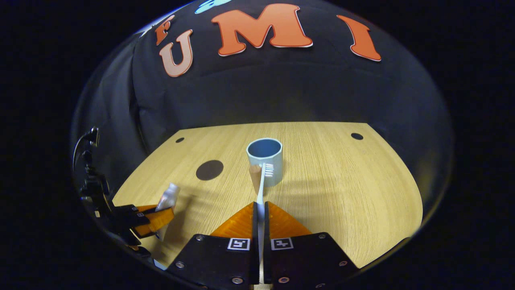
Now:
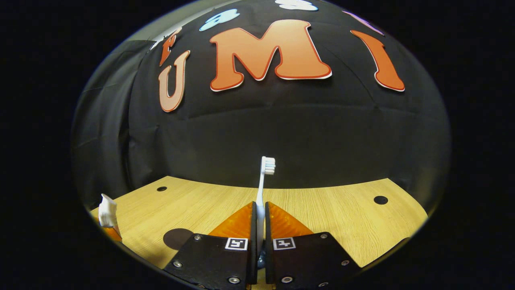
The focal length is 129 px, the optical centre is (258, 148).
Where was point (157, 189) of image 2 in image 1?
[176, 141]
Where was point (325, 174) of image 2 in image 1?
[310, 111]
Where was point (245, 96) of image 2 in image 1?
[248, 57]
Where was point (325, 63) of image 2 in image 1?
[308, 37]
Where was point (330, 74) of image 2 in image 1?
[311, 44]
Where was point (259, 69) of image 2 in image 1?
[258, 40]
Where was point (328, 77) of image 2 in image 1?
[310, 46]
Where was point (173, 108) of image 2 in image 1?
[182, 73]
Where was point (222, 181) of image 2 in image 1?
[233, 122]
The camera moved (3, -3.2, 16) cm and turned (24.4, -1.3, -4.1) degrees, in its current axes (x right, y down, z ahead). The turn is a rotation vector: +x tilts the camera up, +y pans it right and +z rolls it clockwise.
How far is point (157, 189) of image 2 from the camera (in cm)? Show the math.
Match in image 1: (176, 141)
Lens distortion: too large to triangulate
Depth by eye ≈ 42.4 cm
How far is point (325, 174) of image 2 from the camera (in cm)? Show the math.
Match in image 1: (310, 111)
Lens distortion: too large to triangulate
Depth by eye ≈ 36.4 cm
